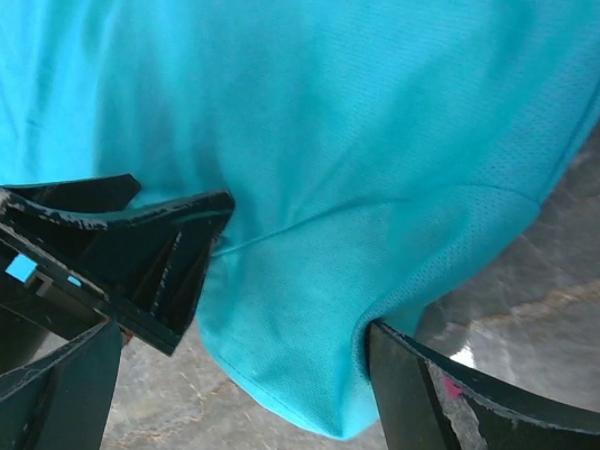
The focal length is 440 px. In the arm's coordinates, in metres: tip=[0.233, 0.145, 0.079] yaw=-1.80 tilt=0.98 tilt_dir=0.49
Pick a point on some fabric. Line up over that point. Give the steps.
Fabric: pixel (386, 139)
Spot straight below the gripper: (342, 298)
Gap right in the image ≈ 0.016 m
Gap up in the image ≈ 0.066 m
Image right, in the arm's axes = (cos(yaw), sin(yaw)) = (cos(-1.80), sin(-1.80)) = (-0.227, -0.974)
Image up, in the arm's axes = (-sin(yaw), cos(yaw)) = (0.974, -0.227)
Move = gap right * image right + gap up * image up = 0.016 * (-0.227, -0.974) + 0.066 * (0.974, -0.227) = (0.061, -0.031) m
Goal = tip + move = (0.233, 0.145) + (0.061, -0.031) = (0.294, 0.114) m
Distance to move = sqrt(0.061^2 + (-0.031)^2) = 0.068 m
Already lined up (within 0.02 m)? 0.068 >= 0.02, so no
